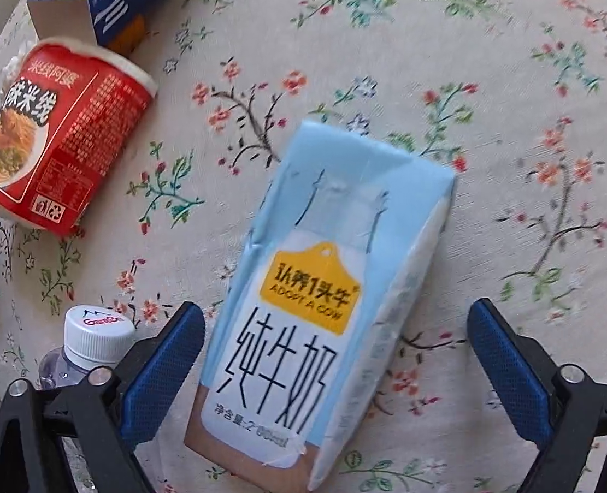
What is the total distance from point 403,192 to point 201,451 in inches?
4.19

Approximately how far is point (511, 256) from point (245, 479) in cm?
12.5

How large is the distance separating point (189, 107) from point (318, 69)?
0.201 feet

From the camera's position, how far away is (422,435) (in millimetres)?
114

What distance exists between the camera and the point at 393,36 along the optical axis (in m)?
0.121

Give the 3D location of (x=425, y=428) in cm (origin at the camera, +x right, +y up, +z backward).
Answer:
(4.6, -7.4, -11.4)

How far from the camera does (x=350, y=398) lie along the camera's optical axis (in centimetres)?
8.8

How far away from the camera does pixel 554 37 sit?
0.343ft

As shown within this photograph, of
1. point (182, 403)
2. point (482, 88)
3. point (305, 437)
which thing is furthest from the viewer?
point (182, 403)

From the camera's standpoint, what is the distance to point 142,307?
141mm

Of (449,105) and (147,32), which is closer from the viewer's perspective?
(449,105)

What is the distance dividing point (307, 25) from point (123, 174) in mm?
113

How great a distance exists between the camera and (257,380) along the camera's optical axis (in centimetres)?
9.4

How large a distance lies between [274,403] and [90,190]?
0.414 ft

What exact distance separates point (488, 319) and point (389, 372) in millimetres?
44

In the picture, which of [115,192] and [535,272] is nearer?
[535,272]

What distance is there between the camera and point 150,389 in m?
0.077

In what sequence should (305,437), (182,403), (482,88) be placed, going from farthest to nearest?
1. (182,403)
2. (482,88)
3. (305,437)

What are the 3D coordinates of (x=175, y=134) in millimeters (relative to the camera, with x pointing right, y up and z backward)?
(-59, 49, -141)

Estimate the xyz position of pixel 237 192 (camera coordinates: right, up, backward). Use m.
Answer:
(-0.026, 0.021, -0.133)

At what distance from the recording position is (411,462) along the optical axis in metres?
0.114

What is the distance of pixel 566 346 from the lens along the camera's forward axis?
10.3 centimetres
